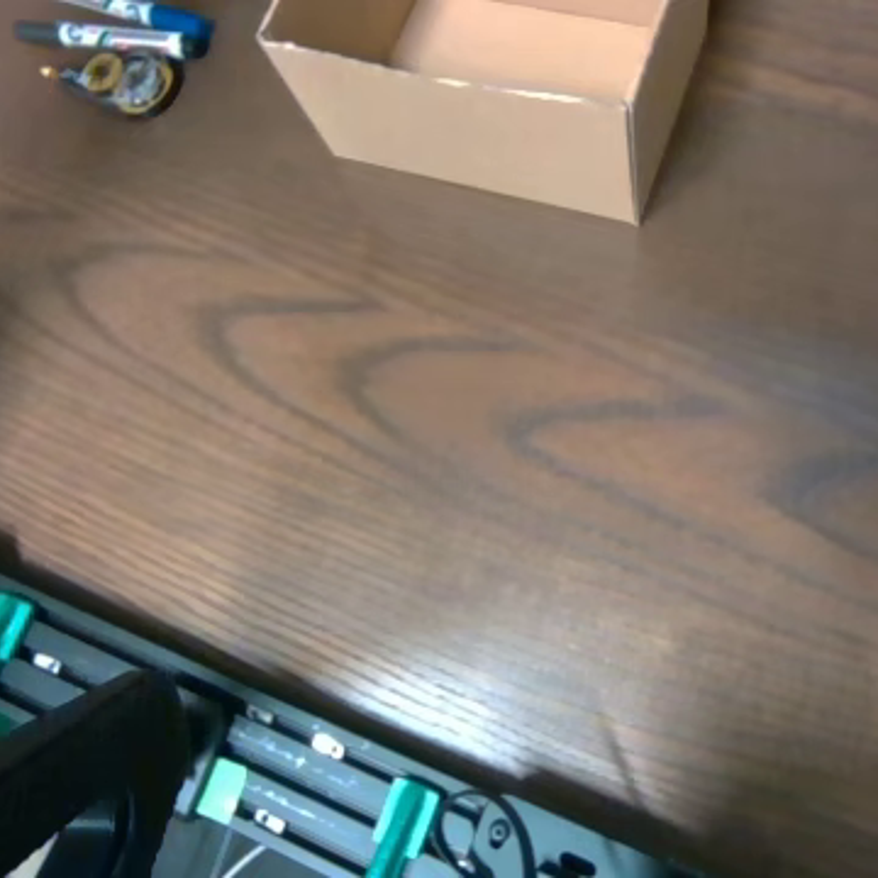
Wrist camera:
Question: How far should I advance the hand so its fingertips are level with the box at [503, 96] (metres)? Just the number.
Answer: 0.316

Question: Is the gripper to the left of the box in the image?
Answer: No.

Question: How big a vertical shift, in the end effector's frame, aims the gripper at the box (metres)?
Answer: up by 0.063

